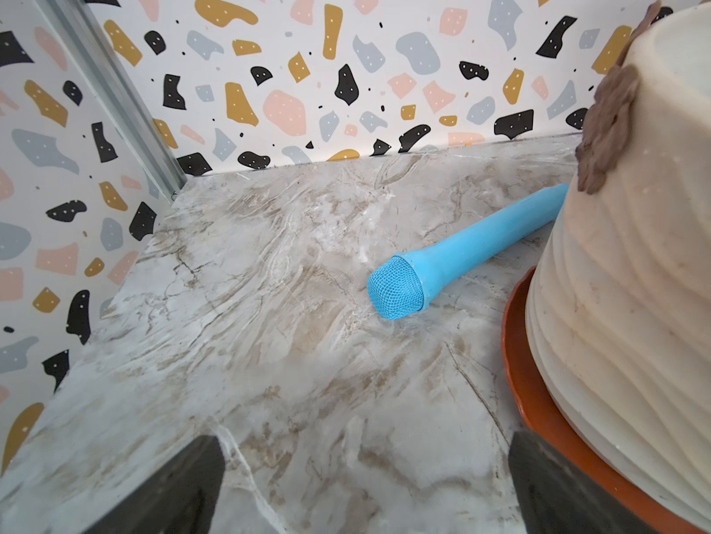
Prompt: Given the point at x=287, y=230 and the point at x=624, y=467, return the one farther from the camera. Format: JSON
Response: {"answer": "point at x=287, y=230"}

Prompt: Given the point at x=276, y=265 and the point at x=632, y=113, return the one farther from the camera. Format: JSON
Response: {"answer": "point at x=276, y=265"}

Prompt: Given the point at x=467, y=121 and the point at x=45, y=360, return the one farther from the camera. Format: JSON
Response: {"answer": "point at x=467, y=121"}

